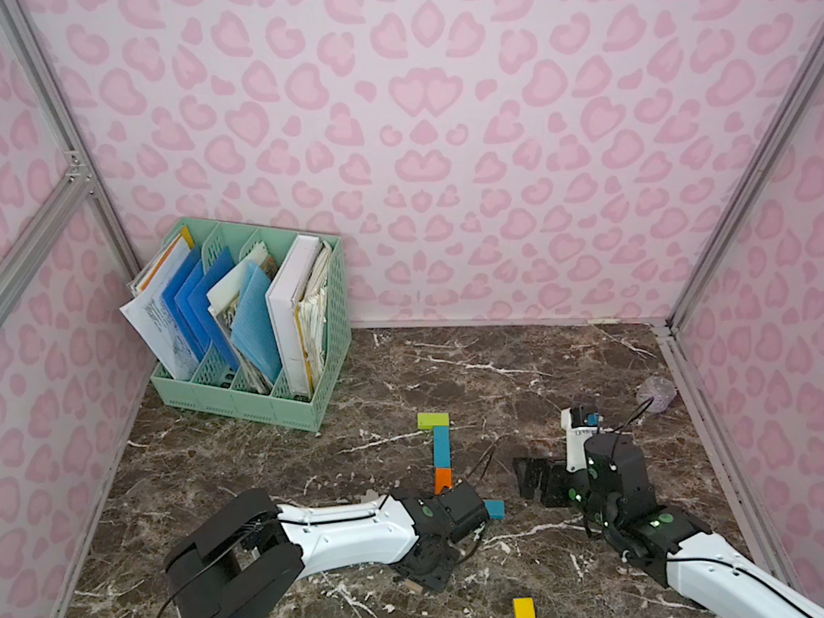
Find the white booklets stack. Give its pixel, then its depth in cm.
(295, 293), 90.7 cm
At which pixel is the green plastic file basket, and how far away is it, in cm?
(245, 321), 92.5 cm
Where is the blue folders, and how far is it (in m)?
(186, 301), 0.980 m
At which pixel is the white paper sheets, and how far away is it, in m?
(148, 311), 0.948 m
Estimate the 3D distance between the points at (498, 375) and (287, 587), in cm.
76.9
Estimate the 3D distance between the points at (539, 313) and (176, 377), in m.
0.808
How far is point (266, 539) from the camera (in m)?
0.509
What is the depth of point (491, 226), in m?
1.083
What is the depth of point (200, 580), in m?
0.436
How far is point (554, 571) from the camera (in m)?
0.877
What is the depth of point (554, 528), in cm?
92.6
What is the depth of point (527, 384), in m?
1.127
